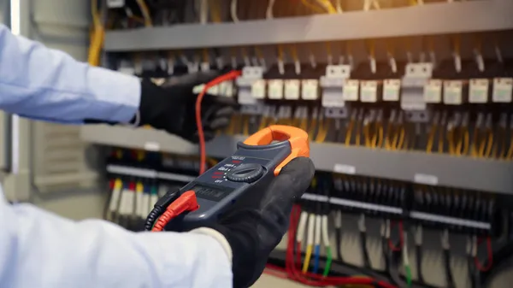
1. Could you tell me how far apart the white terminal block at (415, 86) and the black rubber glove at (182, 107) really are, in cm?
33.6
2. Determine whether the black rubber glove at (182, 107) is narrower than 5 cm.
No
